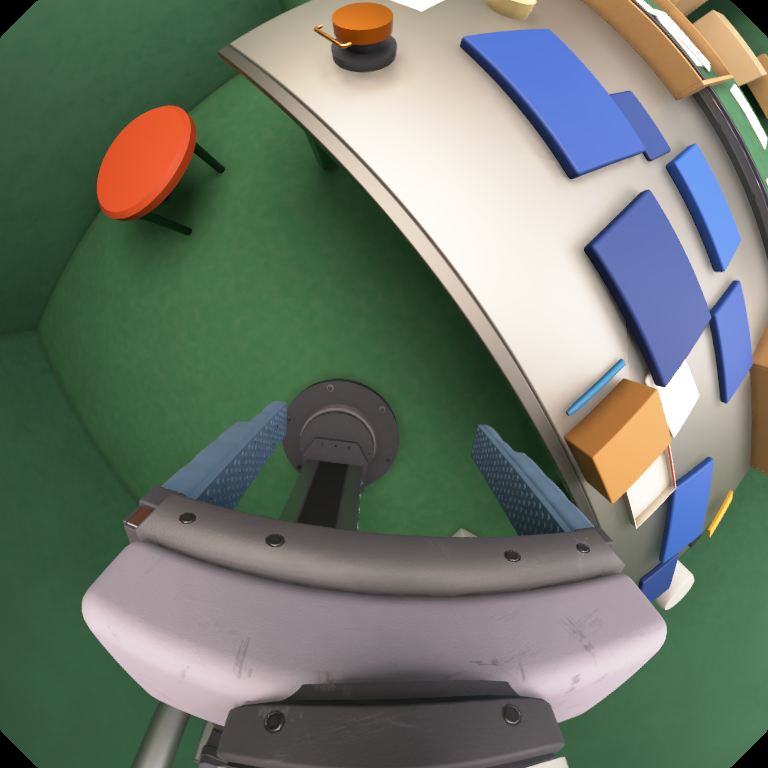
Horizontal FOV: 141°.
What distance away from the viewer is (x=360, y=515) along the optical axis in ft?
4.435

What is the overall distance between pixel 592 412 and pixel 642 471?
0.159 m

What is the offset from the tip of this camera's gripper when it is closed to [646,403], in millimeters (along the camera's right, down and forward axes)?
(447, 2, 191)

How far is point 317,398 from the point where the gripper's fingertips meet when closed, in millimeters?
1007

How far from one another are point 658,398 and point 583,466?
0.627ft

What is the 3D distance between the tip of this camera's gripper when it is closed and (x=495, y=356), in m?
0.334

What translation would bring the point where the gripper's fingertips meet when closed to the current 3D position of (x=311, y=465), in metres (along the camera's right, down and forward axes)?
(-0.258, 0.261, 0.866)

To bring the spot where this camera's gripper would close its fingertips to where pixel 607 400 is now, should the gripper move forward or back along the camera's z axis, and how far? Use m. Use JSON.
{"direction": "forward", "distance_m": 0.276}

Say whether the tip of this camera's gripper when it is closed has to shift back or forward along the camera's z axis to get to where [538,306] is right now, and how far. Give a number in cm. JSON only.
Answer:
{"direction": "forward", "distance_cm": 25.4}

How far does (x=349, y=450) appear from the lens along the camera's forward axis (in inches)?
43.75

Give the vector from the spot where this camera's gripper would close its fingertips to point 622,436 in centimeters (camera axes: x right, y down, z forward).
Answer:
(39.8, 5.6, 20.2)

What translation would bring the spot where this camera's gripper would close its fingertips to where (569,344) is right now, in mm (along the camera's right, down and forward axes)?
(325, -100, 268)

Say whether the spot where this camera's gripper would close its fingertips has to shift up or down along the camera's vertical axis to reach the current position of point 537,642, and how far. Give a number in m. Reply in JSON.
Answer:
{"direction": "down", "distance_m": 0.017}

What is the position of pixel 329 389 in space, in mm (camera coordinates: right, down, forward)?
(-205, 21, 1160)

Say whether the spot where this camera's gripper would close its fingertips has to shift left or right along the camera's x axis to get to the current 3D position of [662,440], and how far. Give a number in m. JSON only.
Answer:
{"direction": "right", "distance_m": 0.526}

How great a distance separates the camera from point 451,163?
0.407 m

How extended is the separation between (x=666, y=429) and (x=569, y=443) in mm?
209

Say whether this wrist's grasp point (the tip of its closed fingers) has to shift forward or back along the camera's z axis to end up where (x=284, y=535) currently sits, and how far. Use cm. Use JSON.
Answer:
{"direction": "back", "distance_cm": 14.0}

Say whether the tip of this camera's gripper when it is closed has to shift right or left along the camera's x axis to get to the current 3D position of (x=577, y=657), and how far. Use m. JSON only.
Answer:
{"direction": "right", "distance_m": 0.038}

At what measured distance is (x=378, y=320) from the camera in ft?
3.828
